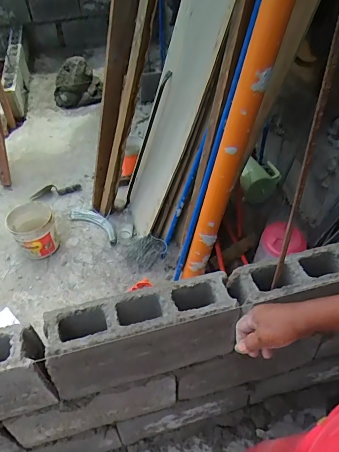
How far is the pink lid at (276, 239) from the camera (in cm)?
141.6
